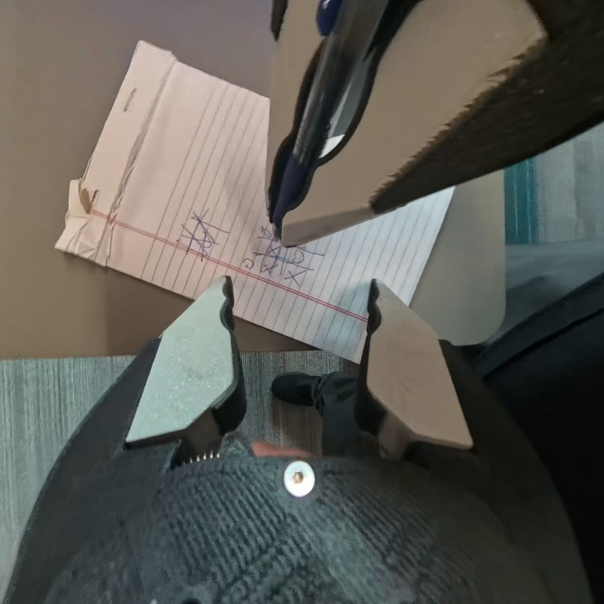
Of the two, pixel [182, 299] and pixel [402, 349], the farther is pixel [182, 299].
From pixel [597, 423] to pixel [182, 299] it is 20 centimetres.
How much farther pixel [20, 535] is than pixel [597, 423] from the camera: 76 centimetres.
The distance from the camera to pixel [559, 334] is 14 centimetres.
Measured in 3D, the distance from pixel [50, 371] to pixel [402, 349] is 121 centimetres.
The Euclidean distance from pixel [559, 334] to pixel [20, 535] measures 153 centimetres.
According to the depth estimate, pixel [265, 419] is 90 centimetres from the camera.
